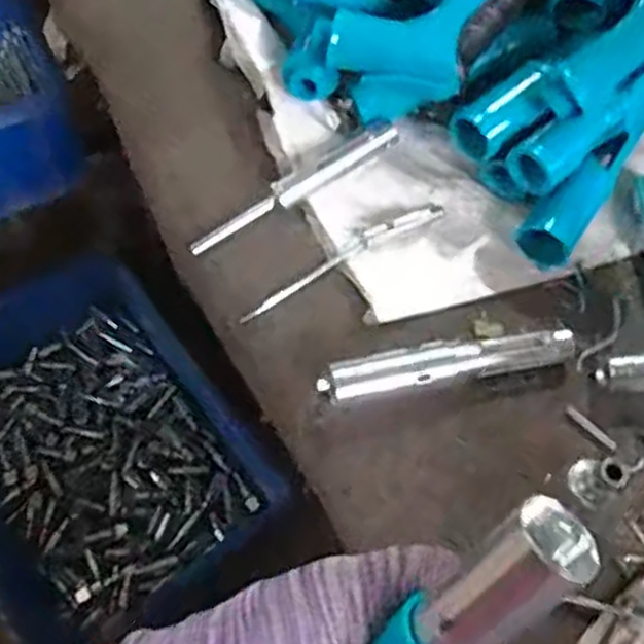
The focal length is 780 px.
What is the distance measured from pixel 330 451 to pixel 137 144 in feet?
0.729

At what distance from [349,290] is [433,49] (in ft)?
0.451

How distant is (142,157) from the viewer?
0.468 metres

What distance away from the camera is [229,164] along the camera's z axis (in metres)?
0.462

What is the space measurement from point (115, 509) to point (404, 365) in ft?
2.088

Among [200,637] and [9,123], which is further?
[9,123]

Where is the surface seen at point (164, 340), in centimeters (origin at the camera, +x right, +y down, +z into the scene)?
(-21.0, 2.4, 102.4)

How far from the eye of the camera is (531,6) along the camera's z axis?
1.413 feet

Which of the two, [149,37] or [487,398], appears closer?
[487,398]

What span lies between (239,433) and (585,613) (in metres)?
0.630

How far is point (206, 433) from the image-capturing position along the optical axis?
96.6 centimetres

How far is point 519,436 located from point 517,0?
0.773ft

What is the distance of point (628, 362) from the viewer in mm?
404

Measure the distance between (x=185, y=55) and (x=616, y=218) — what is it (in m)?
0.278

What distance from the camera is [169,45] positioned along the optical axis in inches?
18.95

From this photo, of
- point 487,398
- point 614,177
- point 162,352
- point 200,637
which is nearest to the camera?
point 200,637

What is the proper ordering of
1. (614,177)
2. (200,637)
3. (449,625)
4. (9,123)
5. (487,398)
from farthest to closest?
(9,123), (614,177), (487,398), (200,637), (449,625)

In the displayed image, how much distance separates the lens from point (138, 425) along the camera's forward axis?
96.9cm

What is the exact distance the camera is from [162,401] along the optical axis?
3.225ft

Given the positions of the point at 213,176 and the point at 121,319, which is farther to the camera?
the point at 121,319

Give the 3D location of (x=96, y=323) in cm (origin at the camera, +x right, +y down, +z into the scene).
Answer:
(-30.1, 0.2, 102.0)

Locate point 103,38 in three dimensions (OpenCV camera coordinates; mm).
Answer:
(-144, -186, 488)

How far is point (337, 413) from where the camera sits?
1.322 ft
